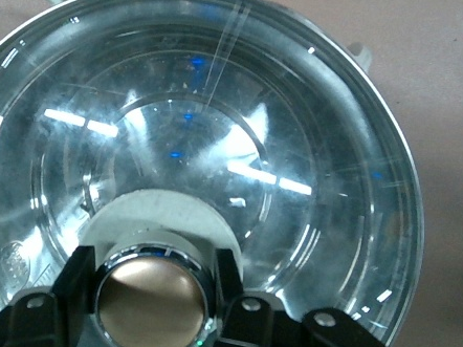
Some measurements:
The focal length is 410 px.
[request] Versus the copper-coloured knob, is the lid closer or farther in camera depth? Answer in JSON.
[reply] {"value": "farther"}
[request] I need to know whether the copper-coloured knob is narrow enough for fingers that open to 8 centimeters. Is it? Answer in JSON.
[reply] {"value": true}
[request] Right or left: which way would the copper-coloured knob need to move to be horizontally centred in the frame? Answer in JSON.
[reply] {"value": "right"}
[request] With the copper-coloured knob as the fixed target, is the lid moved down or up in the image? Answer in JSON.
[reply] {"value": "down"}
